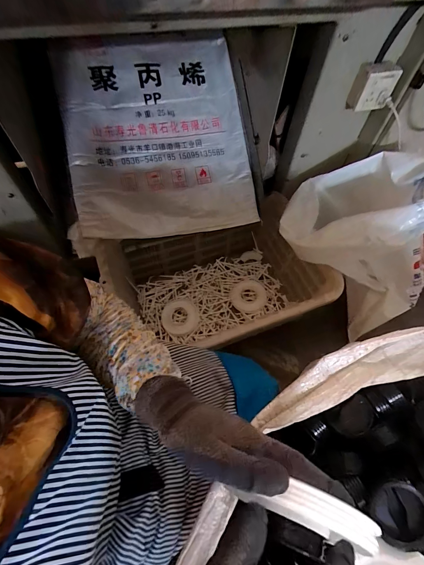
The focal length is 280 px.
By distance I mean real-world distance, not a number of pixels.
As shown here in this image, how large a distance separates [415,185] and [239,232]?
531 mm

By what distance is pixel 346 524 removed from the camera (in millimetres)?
199

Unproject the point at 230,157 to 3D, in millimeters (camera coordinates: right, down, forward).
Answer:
(59, -402, 892)

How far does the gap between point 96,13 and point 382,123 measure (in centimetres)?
68.7

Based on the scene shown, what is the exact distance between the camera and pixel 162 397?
268 mm

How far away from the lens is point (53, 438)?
227mm

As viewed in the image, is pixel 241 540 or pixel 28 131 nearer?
pixel 241 540

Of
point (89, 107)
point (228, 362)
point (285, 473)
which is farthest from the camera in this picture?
point (89, 107)

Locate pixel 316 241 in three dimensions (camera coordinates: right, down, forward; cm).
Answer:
(27.1, -10.7, 72.4)

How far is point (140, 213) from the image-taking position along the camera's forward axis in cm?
84.8

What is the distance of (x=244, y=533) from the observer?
21.6 cm

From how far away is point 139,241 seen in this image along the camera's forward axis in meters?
0.854

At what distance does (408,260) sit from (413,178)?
0.201 meters

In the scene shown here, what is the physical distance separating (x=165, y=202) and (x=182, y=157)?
0.500 ft

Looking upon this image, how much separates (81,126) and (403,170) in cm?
86.6

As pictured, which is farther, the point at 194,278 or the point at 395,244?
the point at 194,278

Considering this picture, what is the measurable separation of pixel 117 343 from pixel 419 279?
804mm

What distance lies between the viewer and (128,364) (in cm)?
30.7

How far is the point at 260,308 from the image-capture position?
3.285 ft

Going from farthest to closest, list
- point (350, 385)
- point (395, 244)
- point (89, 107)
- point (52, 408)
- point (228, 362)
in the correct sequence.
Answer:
point (89, 107) → point (395, 244) → point (228, 362) → point (350, 385) → point (52, 408)

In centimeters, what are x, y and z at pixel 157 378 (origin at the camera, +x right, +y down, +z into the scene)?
(-5.5, 9.7, 28.2)

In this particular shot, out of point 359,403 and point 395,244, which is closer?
point 359,403

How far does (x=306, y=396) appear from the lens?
370 mm
